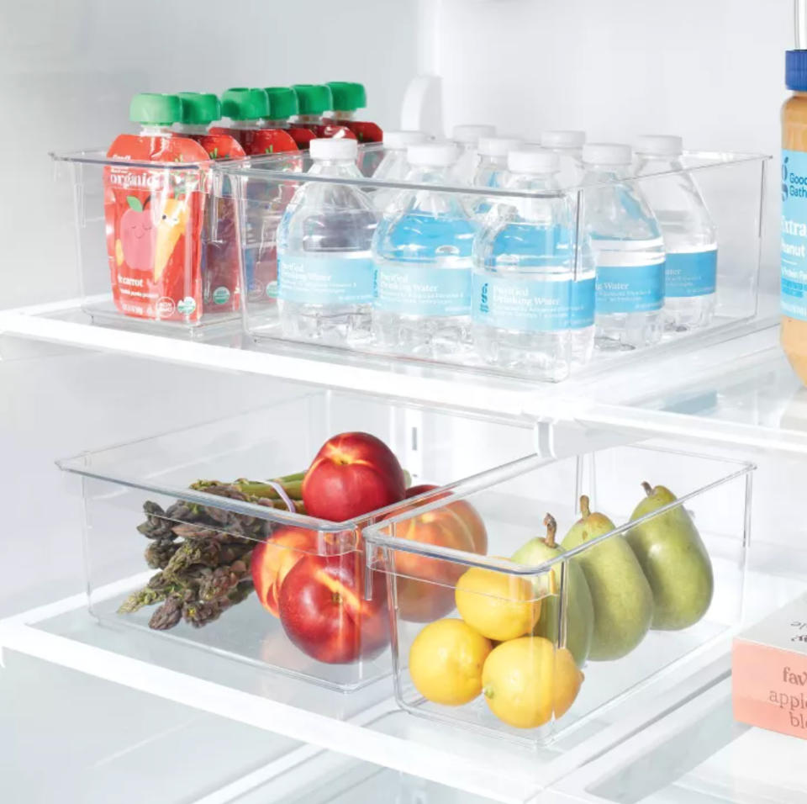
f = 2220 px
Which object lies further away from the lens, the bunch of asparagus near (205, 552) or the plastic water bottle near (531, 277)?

bunch of asparagus

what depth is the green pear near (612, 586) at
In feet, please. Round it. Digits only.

4

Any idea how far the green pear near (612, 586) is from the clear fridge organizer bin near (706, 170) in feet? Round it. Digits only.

1

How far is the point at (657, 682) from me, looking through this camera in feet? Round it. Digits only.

4

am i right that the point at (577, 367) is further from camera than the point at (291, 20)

no

